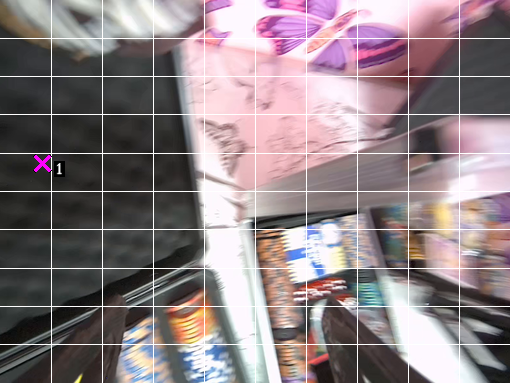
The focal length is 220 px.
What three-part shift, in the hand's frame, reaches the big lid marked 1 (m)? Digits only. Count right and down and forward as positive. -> -0.124, -0.034, +0.076
